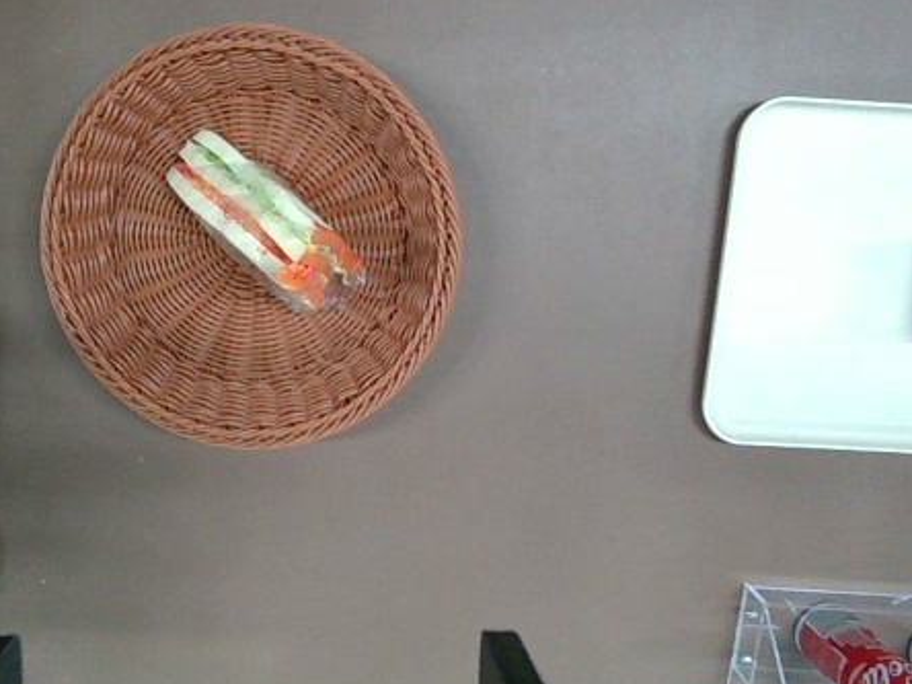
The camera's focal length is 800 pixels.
Q: What's smaller in real life, the basket at x=144, y=331 or the sandwich at x=261, y=216?
a. the basket b. the sandwich
A: b.
Q: Could you check if the basket at x=144, y=331 is to the left or right of the tray at x=830, y=270 in this image?
a. right b. left
A: b.
Q: Please say which way the sandwich at x=261, y=216 must be moved horizontally for it to be centred in this photo.
a. left b. right
A: b.
Q: Which direction on screen, down or up, brings the sandwich at x=261, y=216 to the basket at x=144, y=331?
a. down b. up
A: a.
